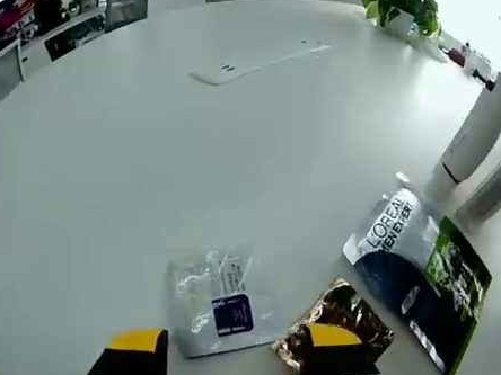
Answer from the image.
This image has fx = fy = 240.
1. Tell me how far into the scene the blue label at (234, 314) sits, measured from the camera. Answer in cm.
Approximately 13.2 cm.
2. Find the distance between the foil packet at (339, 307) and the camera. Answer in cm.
12.8 cm, roughly.
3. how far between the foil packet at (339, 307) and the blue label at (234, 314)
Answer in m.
Straight line: 0.066 m.
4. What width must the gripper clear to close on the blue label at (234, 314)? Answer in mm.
About 22 mm, judging by the image.
